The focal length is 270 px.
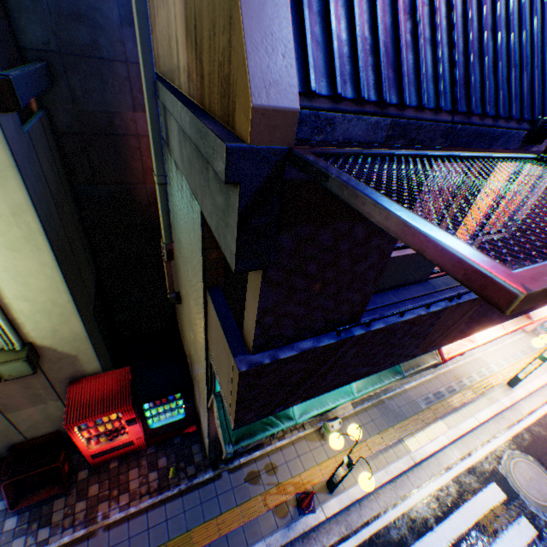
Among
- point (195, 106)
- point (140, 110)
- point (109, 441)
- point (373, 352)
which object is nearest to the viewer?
point (195, 106)

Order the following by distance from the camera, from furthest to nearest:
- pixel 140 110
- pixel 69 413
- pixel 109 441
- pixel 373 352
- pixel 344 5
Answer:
pixel 109 441 > pixel 140 110 > pixel 69 413 > pixel 373 352 > pixel 344 5

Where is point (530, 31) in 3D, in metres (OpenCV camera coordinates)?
(2.02, -1.91, 2.15)

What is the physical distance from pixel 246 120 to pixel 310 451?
25.5ft

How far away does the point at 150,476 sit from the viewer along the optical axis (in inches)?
241

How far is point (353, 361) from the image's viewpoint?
11.0 ft

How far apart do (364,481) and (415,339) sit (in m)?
3.01

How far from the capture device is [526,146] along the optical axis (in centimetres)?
240

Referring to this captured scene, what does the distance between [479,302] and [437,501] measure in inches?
228

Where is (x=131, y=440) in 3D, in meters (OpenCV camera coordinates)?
(-3.18, 3.74, 6.12)

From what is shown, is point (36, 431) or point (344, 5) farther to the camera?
point (36, 431)

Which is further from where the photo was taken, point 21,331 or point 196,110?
point 21,331

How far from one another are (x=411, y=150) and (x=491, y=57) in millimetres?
1068

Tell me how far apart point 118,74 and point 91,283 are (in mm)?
4112

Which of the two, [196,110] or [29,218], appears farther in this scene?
[29,218]

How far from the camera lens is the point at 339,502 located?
6.17 metres

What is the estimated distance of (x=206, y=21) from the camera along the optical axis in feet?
5.19

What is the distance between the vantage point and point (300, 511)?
5941 millimetres

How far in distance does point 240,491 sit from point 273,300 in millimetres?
6094

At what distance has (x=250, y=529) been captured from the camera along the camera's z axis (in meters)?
5.63

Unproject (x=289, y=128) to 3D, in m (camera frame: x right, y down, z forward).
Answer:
(0.08, -0.71, 1.33)

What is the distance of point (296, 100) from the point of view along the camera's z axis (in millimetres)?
1289

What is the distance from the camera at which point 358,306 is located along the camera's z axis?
9.37 feet
